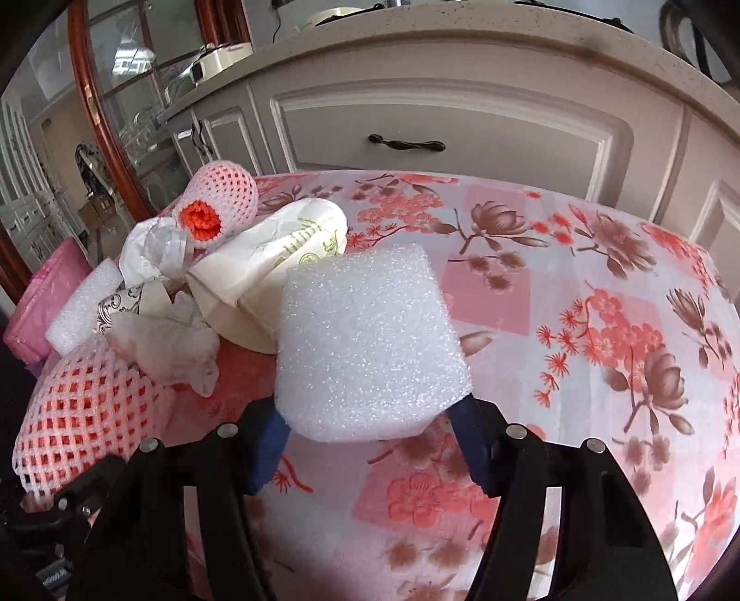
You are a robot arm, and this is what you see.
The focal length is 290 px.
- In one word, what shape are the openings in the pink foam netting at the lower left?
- Diamond
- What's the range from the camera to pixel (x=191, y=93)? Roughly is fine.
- 52 cm
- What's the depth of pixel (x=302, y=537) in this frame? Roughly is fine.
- 9 cm
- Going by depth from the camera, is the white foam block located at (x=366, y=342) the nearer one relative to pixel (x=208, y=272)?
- Yes
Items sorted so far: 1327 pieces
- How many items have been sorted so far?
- 1327 pieces
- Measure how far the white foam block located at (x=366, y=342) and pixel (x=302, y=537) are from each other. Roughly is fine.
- 9 cm
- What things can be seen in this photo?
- Foam blocks, foam netting, crumpled packaging, a floral tablecloth, cabinets, a gripper
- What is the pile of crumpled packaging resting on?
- It is on a table covered with a floral cloth.
